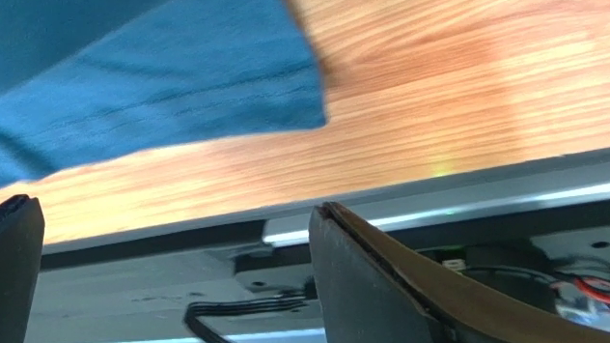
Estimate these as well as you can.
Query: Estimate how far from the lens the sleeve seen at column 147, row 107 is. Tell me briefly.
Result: The depth of the sleeve seen at column 147, row 107 is 19.6 cm.
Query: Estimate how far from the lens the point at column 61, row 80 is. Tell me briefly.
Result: The depth of the point at column 61, row 80 is 18.3 cm.
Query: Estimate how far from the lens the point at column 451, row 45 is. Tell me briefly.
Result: The depth of the point at column 451, row 45 is 17.6 cm.
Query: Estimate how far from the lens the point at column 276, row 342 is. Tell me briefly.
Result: The depth of the point at column 276, row 342 is 42.0 cm.
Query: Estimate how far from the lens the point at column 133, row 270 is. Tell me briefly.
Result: The depth of the point at column 133, row 270 is 32.4 cm.
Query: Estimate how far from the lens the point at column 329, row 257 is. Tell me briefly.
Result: The depth of the point at column 329, row 257 is 13.1 cm.
